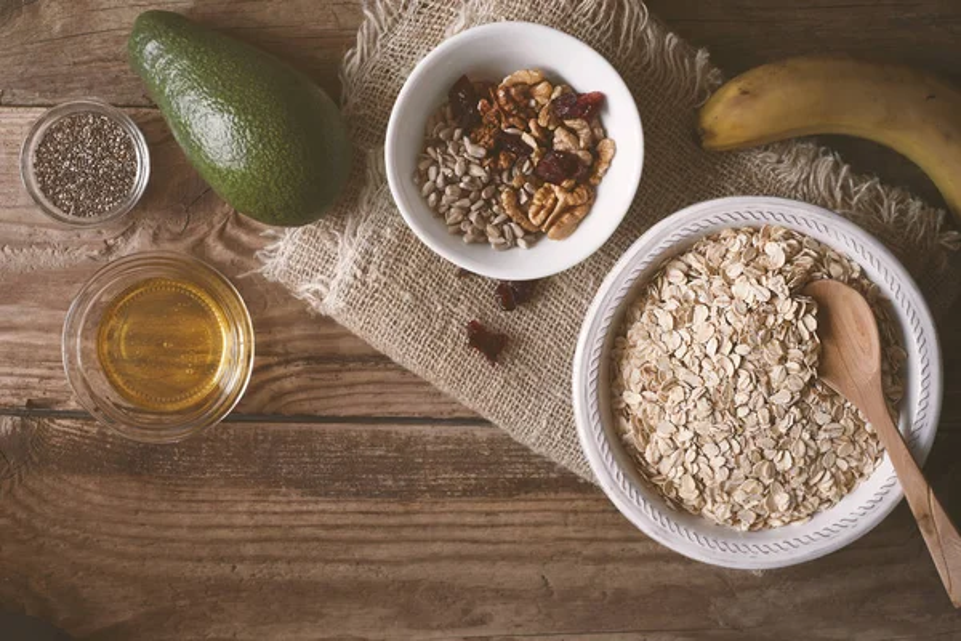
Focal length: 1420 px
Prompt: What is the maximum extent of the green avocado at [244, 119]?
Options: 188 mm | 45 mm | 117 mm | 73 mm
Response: 117 mm

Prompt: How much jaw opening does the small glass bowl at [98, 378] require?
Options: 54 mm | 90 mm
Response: 90 mm

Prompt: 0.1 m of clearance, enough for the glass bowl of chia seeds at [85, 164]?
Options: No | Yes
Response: Yes

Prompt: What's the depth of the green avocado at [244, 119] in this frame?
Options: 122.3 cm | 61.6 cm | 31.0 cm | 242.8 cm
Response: 61.6 cm

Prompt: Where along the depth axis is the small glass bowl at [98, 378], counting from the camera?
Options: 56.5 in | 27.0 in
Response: 27.0 in

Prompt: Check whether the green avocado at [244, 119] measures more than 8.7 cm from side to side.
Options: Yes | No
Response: No

